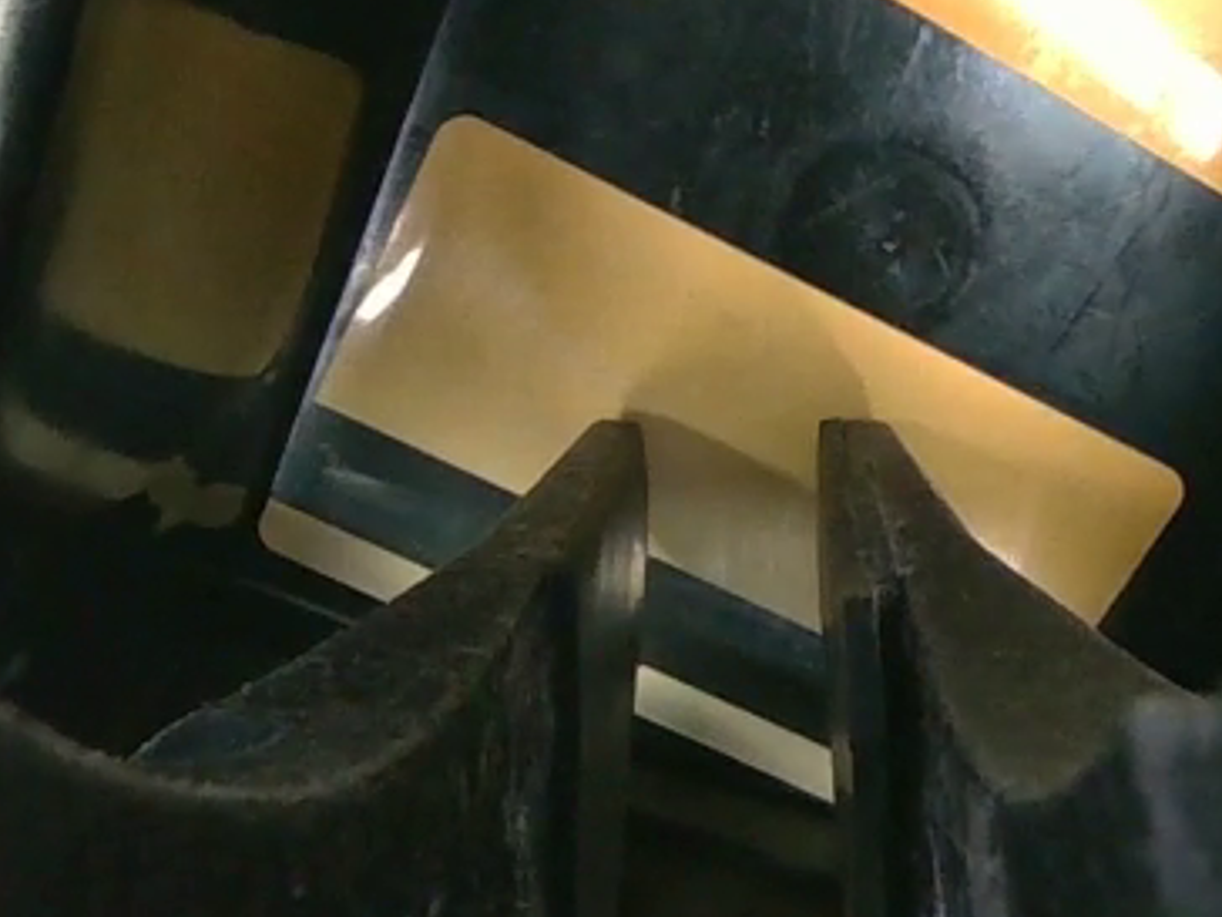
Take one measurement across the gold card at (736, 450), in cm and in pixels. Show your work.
Real size ≈ 3.6 cm
Edges: (679, 565), (817, 289)
Apparent size = √((817 − 679)² + (565 − 289)²) = 309 px
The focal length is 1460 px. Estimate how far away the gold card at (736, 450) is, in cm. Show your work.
Depth = focal length × real size ÷ apparent size = 1460 × 3.6 ÷ 309 = 17.0 cm
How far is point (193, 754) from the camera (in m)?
0.074
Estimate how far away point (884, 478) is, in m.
0.123
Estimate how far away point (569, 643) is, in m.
0.098
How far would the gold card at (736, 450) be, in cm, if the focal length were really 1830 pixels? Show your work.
Depth = focal length × real size ÷ apparent size = 1830 × 3.6 ÷ 309 = 21.3 cm
